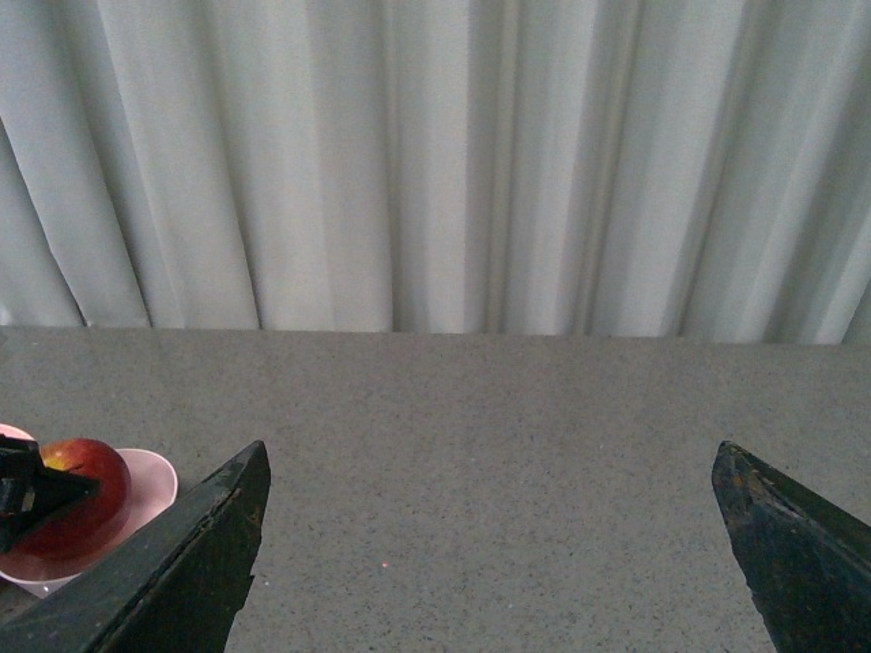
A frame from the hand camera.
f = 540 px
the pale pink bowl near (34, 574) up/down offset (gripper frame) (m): down: 0.251
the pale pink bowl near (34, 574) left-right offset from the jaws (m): left: 0.277
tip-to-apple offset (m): left: 0.247, then down: 0.225, then forward: 0.165
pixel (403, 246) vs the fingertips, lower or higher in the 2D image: higher
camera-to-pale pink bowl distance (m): 0.359
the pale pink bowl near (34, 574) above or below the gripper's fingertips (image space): below
